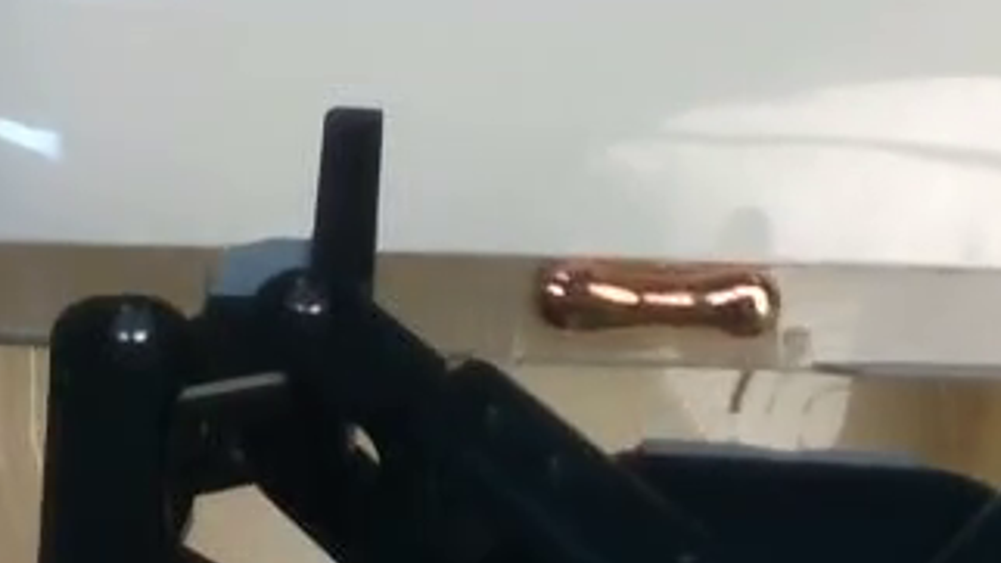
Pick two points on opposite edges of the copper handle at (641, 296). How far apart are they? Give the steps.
Real span ≈ 4.4 cm
Opposite edges: (535, 292), (777, 302)
Apparent span = √((777 − 535)² + (302 − 292)²) = 242 px
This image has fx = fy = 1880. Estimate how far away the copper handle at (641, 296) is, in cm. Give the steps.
Distance from the camera = focal length × real span / apparent span = 1880 × 4.4 / 242 = 34.2 cm
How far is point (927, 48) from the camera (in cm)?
35.1
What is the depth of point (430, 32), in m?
0.34
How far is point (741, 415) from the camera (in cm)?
59.8
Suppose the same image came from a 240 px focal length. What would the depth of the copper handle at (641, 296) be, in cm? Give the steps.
Distance from the camera = focal length × real span / apparent span = 240 × 4.4 / 242 = 4.4 cm
